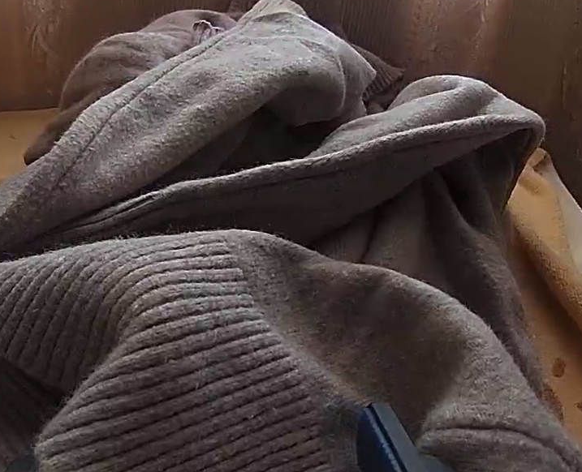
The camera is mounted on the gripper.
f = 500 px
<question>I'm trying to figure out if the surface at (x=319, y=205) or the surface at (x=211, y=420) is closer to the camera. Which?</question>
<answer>surface at (x=211, y=420)</answer>
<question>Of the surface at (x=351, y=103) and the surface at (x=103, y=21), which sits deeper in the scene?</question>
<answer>surface at (x=103, y=21)</answer>
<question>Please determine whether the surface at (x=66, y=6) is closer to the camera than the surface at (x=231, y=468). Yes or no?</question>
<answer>No.</answer>
